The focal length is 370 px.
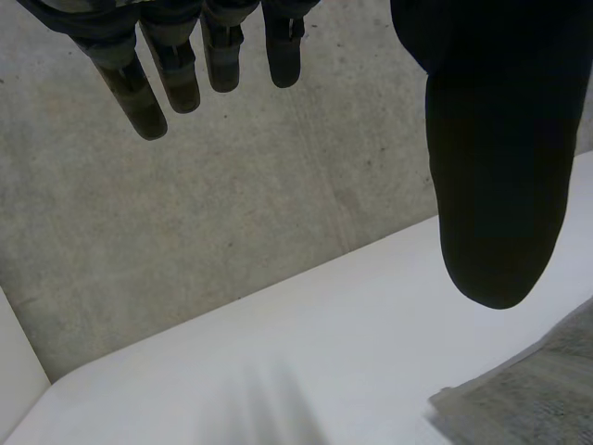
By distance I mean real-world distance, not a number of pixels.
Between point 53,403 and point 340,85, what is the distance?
0.689 meters

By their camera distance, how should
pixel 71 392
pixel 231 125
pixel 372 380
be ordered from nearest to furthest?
pixel 372 380, pixel 71 392, pixel 231 125

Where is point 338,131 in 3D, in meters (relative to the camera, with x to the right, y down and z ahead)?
(0.079, -0.180, 0.694)

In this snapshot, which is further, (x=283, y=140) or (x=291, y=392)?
(x=283, y=140)

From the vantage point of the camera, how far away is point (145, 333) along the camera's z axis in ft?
2.082

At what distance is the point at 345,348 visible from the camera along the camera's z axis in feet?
1.354

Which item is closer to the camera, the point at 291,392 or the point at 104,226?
the point at 291,392

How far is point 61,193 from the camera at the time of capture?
589 mm

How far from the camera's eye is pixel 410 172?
73.9 centimetres

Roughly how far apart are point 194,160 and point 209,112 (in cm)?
8.9

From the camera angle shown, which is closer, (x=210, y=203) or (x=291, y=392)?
(x=291, y=392)

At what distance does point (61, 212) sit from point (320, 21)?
1.843 feet

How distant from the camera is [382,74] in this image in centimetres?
70.5

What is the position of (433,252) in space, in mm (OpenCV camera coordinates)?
(218, 43, 584)

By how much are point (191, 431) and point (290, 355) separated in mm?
134

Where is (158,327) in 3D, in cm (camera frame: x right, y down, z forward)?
(-24.4, 18.0, 63.9)

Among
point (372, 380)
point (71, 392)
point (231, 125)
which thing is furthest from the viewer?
point (231, 125)

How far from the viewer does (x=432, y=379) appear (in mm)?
326

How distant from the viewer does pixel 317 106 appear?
2.230 feet

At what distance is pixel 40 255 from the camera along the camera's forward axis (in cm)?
58.9

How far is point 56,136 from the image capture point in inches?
22.84

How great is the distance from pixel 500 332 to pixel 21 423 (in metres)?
0.605

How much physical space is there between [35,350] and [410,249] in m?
0.649
